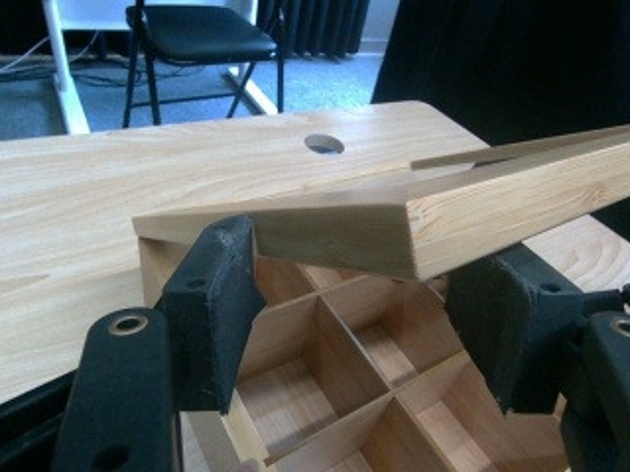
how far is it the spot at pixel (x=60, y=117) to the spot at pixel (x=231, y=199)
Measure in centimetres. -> 142.0 cm
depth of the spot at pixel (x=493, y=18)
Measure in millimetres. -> 1377 mm
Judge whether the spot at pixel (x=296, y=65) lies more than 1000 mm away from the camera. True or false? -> true
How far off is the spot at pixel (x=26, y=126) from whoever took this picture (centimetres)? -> 142.2 cm
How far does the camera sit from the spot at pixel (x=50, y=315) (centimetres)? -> 28.4 cm
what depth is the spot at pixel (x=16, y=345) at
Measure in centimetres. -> 26.5 cm
